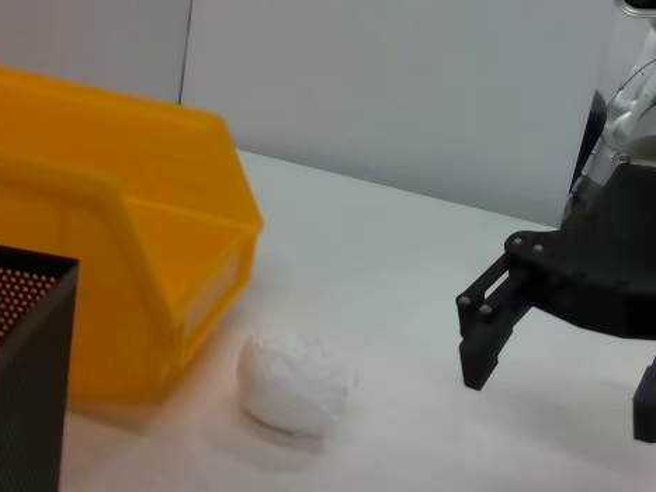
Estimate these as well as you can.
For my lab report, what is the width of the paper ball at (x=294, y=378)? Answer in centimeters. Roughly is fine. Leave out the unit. 6
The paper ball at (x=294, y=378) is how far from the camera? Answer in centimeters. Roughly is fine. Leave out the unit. 42
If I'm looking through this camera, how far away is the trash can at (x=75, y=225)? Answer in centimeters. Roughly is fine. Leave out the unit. 39
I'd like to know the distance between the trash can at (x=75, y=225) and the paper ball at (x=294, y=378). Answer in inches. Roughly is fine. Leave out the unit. 5
